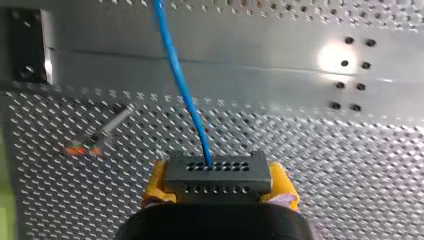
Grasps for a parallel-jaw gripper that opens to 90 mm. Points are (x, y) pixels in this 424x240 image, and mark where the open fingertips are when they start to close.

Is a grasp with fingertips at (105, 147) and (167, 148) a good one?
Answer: No

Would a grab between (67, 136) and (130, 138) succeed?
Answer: Yes

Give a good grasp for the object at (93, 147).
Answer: [[91, 123], [103, 151]]

